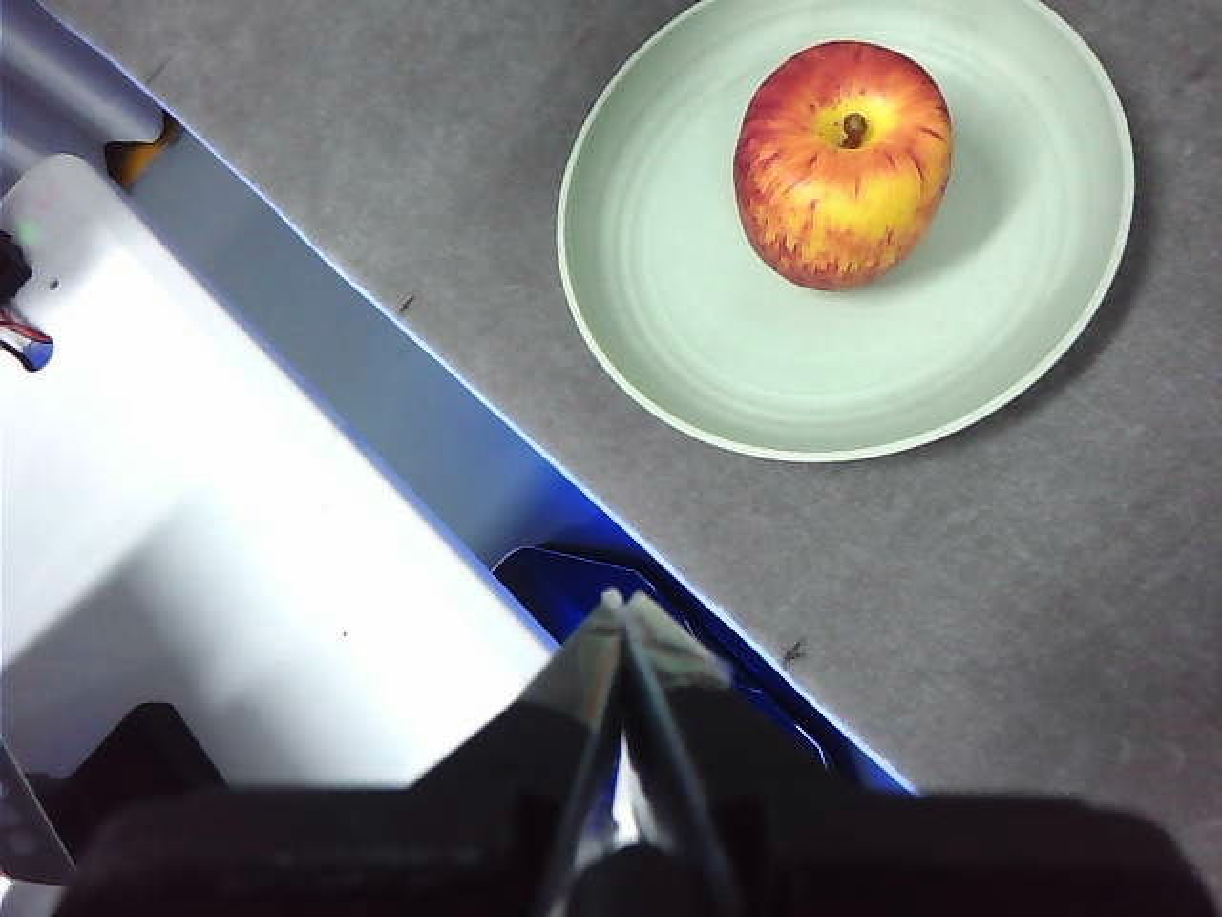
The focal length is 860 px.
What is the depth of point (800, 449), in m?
0.304
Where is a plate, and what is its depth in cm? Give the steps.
Location: (770, 367)
Edge pixels: (558, 231), (1127, 231)
Apparent size = 1127 - 558 = 569 px
Real size: about 19.8 cm
Distance from the camera = focal length * real size / apparent size = 860 * 19.8 / 569 = 29.9 cm
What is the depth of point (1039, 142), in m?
0.311
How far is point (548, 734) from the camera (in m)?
0.090
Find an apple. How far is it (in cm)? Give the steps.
Location: (846, 138)
Edge pixels: (740, 140), (944, 191)
Apparent size = sqrt((944 - 740)^2 + (191 - 140)^2) = 210 px
Real size: about 6.6 cm
Distance from the camera = focal length * real size / apparent size = 860 * 6.6 / 210 = 27.0 cm
